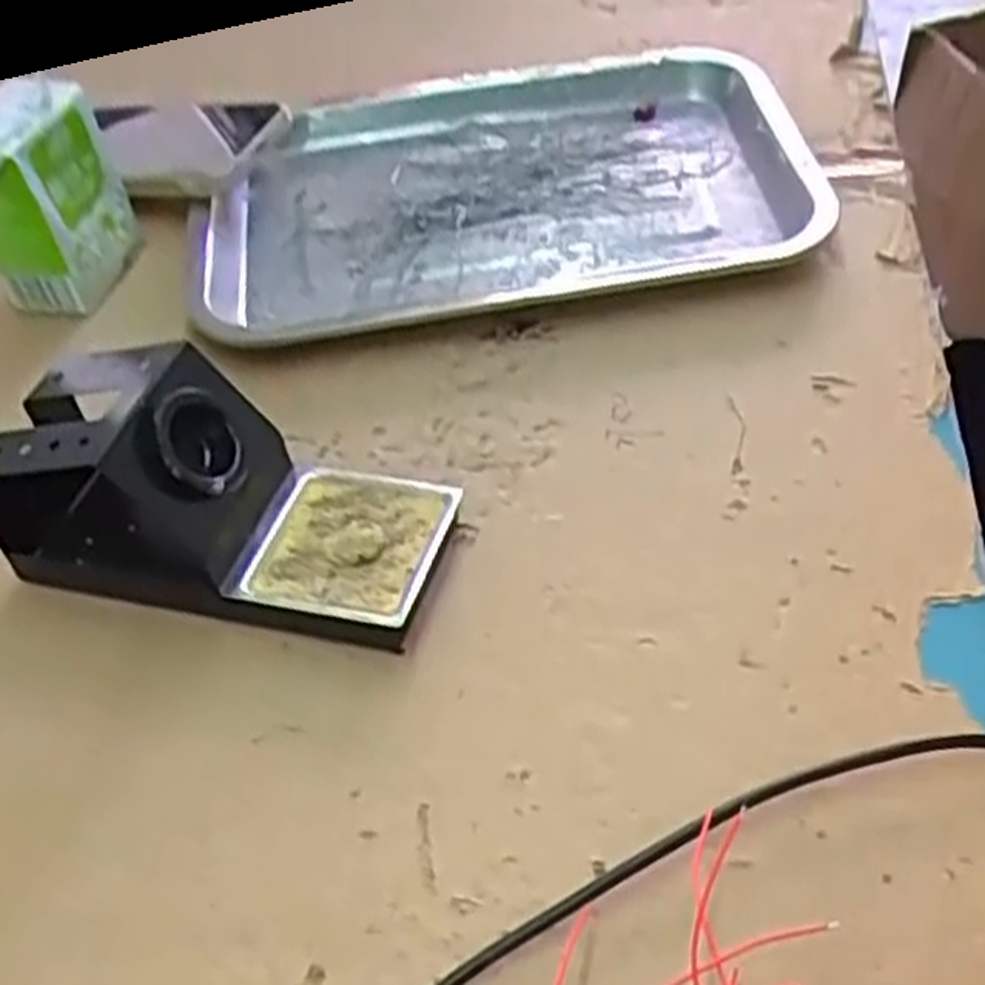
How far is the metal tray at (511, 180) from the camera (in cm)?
59.0
